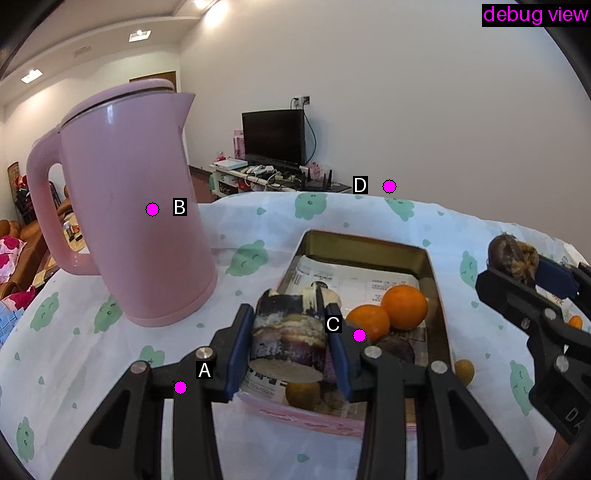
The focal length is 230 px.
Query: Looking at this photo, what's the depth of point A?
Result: approximately 5.7cm
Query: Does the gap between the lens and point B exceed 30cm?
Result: no
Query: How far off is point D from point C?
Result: approximately 143.7cm
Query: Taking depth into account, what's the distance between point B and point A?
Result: approximately 15.3cm
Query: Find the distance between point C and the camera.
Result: approximately 8.9cm
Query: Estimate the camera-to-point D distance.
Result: approximately 130.6cm
